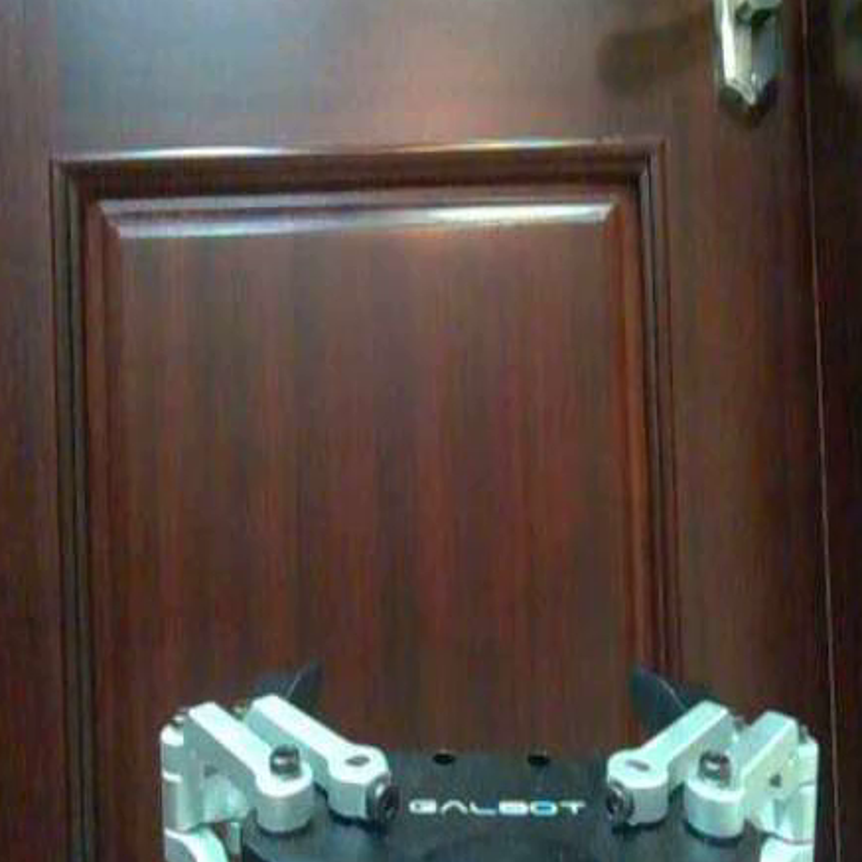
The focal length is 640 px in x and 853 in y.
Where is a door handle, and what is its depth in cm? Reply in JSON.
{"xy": [748, 64], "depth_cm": 47.6}
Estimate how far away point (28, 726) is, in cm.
44.1
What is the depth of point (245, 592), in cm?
45.6
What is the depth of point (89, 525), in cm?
44.8
